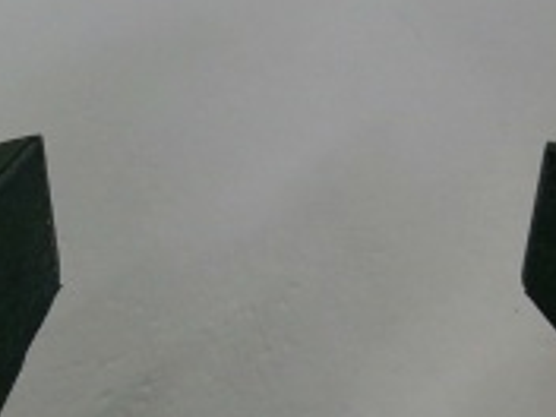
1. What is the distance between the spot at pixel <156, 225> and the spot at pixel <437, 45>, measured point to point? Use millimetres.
102 mm
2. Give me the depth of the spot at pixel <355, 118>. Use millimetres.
193 mm
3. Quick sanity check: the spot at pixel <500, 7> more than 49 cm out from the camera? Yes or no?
No
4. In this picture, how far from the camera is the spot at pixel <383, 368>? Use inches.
6.4 in
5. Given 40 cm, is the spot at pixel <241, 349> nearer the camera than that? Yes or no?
Yes
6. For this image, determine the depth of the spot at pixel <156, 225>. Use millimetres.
171 mm
